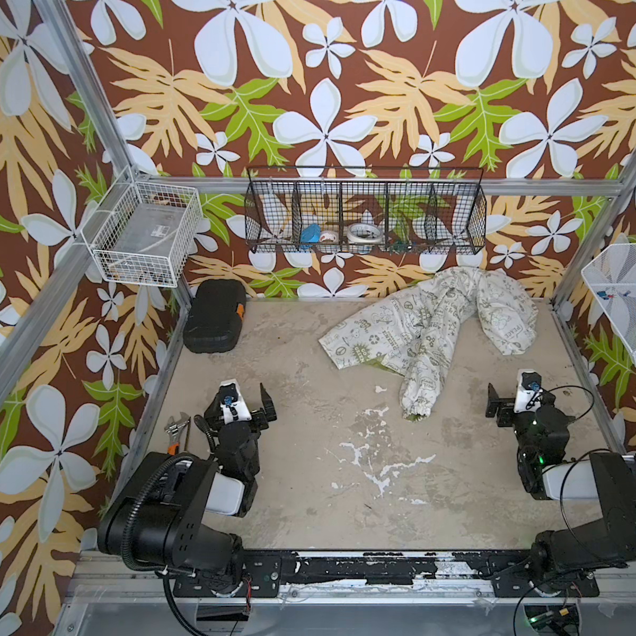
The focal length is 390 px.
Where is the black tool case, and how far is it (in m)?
(217, 311), 1.124 m
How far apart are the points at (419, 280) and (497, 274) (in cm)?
23.3
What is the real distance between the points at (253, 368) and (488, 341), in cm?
67.6
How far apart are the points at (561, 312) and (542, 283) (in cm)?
13.4
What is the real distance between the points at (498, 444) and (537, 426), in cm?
23.9
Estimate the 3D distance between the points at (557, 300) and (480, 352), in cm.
36.6
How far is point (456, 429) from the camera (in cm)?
95.9
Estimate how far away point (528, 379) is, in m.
0.777
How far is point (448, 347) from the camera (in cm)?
106.7
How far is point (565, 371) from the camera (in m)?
1.072
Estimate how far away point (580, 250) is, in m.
1.118
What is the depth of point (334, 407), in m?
0.994
